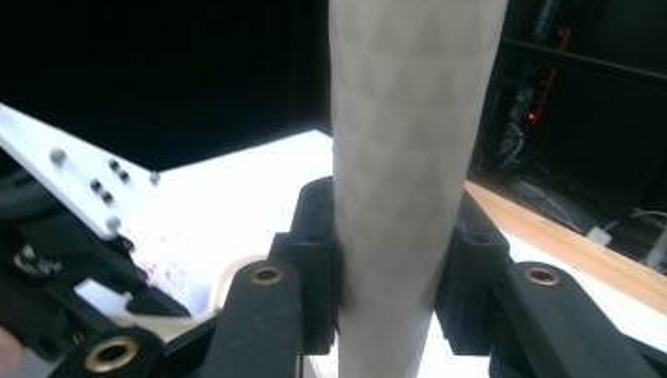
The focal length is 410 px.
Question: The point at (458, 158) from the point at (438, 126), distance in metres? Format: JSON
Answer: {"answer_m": 0.009}

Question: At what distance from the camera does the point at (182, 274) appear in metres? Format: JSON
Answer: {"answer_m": 0.344}

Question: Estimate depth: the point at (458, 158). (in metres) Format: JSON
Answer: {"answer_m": 0.066}

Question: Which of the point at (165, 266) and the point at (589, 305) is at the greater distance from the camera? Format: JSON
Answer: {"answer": "point at (165, 266)"}

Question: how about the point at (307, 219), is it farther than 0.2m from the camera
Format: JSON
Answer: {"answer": false}

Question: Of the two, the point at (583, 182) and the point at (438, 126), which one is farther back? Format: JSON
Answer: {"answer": "point at (583, 182)"}

